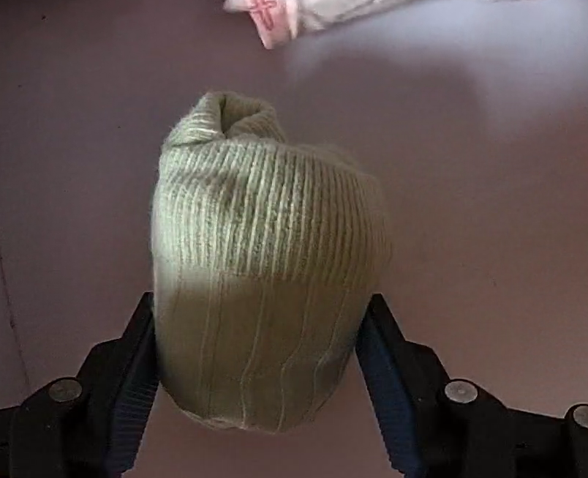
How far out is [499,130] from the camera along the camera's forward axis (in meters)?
0.171

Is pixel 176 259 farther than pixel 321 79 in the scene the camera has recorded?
No

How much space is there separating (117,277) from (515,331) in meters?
0.164

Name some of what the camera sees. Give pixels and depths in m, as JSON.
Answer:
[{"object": "green knit roll", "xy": [264, 244], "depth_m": 0.078}]

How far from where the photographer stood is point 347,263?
0.273 feet

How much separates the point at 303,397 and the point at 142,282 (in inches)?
3.51

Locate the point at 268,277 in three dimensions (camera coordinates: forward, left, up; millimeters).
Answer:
(79, 4, -7)

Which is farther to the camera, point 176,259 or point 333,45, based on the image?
point 333,45

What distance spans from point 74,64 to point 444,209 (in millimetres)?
156

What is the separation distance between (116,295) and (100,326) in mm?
14

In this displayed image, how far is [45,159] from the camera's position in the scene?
153mm

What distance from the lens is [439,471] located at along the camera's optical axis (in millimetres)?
62

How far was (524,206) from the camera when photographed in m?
0.174

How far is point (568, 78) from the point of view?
0.574ft

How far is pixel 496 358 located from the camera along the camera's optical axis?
0.576ft

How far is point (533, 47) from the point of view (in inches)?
6.76

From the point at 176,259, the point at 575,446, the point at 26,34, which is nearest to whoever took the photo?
the point at 575,446

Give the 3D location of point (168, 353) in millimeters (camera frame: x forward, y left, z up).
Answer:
(87, 25, -23)
